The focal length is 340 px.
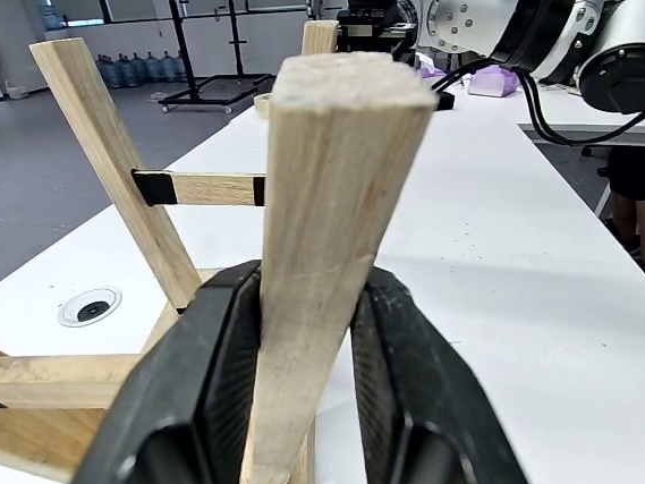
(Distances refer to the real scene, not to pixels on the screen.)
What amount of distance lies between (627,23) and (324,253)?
0.344 m

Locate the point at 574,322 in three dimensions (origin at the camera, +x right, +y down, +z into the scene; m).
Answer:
(0.233, 0.075, 0.321)

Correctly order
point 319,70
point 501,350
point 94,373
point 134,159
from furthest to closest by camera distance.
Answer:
1. point 501,350
2. point 134,159
3. point 94,373
4. point 319,70

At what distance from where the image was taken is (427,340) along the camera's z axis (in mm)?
65

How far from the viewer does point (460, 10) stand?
0.983ft

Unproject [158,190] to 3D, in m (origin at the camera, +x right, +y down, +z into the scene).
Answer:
(-0.102, -0.032, 0.212)

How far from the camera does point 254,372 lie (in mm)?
83

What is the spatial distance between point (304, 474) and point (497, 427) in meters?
0.173

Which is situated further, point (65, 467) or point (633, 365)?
point (633, 365)

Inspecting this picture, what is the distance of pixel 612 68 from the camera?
0.273 m

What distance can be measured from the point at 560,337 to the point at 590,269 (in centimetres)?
12.9

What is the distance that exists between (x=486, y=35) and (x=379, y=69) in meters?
0.304

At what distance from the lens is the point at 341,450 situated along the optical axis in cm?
22.7

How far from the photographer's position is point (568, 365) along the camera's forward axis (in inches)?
11.14

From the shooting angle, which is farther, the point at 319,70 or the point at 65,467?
the point at 65,467

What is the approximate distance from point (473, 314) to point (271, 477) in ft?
0.813

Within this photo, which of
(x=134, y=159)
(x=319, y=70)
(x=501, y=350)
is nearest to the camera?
(x=319, y=70)

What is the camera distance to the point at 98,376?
13.7cm

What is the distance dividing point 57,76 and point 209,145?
0.664m

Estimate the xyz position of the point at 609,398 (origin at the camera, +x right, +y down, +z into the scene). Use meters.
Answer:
(0.216, 0.118, 0.258)

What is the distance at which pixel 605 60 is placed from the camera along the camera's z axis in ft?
0.900

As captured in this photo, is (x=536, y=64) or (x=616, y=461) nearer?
(x=616, y=461)

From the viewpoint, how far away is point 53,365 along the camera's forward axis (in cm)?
13.8
